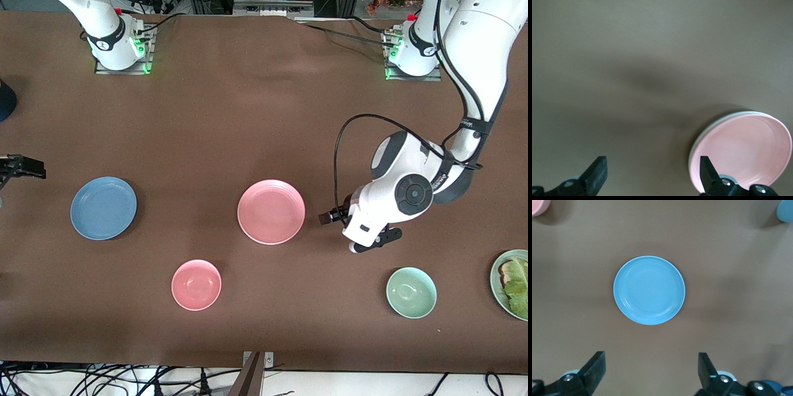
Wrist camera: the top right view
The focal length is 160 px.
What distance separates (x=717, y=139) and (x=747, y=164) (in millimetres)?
98

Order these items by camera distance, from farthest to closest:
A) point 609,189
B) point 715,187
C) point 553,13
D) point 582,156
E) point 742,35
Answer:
point 609,189 > point 582,156 > point 742,35 > point 553,13 > point 715,187

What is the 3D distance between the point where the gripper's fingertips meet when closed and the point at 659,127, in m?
0.123

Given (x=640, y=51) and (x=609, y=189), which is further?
(x=609, y=189)

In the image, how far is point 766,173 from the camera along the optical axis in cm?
33.1

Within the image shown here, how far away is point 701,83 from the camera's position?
267 mm

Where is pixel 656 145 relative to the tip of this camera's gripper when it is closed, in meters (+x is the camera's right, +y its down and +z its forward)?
(-0.004, 0.024, 0.134)

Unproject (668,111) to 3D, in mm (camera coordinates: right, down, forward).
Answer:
(8, 21, 278)

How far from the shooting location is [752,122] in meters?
0.290

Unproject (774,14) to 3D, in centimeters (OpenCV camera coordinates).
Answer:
(17.0, -13.1, 24.2)

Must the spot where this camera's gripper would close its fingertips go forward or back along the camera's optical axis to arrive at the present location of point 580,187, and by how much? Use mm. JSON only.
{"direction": "back", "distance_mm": 64}

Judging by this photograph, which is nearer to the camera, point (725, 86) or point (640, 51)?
point (640, 51)

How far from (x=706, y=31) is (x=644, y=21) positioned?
94 mm

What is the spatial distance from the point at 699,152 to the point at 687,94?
0.115 metres

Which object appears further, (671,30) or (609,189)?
(609,189)

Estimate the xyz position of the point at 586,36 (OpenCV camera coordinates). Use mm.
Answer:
(-112, -91, 226)

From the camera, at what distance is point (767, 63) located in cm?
26.7

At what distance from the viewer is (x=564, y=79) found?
243 mm

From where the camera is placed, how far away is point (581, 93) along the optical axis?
0.253m

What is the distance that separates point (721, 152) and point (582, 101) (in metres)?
0.273

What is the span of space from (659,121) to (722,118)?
0.113 m

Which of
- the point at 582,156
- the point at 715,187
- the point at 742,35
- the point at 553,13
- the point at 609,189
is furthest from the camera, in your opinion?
the point at 609,189

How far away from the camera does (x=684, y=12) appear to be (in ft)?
0.750

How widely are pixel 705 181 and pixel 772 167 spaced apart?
0.287 m

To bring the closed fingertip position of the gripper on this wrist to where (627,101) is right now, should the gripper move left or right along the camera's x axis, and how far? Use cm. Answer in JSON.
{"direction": "left", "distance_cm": 5.0}

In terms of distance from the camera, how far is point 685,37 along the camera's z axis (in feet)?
0.789

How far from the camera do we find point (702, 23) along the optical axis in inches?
9.31
